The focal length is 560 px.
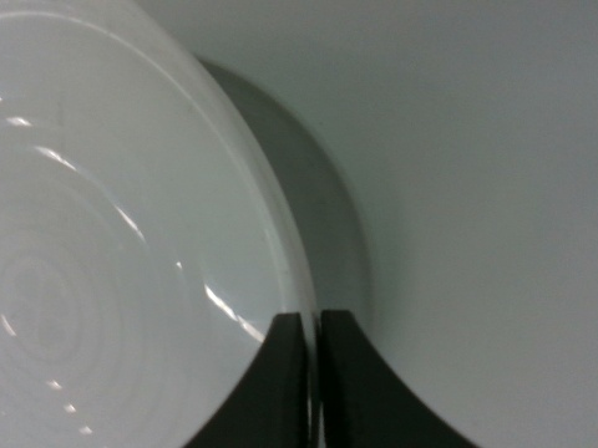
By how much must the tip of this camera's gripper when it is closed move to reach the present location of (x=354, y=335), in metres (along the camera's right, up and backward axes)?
(0.005, 0.012, 0.013)

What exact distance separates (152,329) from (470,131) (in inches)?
5.27

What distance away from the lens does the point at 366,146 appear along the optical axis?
0.20m

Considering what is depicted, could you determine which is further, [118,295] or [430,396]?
[430,396]

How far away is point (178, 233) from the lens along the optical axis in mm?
125

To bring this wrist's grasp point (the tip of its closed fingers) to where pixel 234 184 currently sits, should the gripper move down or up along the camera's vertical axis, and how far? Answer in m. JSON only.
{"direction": "up", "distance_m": 0.041}

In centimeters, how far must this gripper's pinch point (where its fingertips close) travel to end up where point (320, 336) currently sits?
1.0

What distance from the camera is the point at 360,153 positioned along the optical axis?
0.665 ft

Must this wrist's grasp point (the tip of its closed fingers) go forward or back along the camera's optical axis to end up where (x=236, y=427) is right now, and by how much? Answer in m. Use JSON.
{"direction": "back", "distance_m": 0.042}

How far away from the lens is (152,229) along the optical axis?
0.413 feet

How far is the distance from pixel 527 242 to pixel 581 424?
0.07 m

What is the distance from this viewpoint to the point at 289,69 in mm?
205

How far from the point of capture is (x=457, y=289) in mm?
206

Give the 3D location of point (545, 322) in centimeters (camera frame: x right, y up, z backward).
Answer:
(8.7, -3.5, -20.1)

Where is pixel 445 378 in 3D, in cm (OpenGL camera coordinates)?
(5.3, -5.6, -20.6)

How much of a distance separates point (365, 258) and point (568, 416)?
0.09 metres

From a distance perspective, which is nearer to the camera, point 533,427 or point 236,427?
point 236,427

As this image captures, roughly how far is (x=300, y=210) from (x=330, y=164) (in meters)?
0.02

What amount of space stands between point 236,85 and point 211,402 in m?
0.12

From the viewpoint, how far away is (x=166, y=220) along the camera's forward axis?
125 mm

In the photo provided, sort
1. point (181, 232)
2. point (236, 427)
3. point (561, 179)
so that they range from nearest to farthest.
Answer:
point (236, 427) → point (181, 232) → point (561, 179)

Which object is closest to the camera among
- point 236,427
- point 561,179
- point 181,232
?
point 236,427

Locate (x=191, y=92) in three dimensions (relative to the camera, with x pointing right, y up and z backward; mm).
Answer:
(-38, 46, -197)

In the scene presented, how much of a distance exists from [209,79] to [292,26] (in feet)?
0.12

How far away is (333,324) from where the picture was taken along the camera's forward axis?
112mm

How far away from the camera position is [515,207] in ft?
0.66

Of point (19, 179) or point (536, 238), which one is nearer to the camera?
point (19, 179)
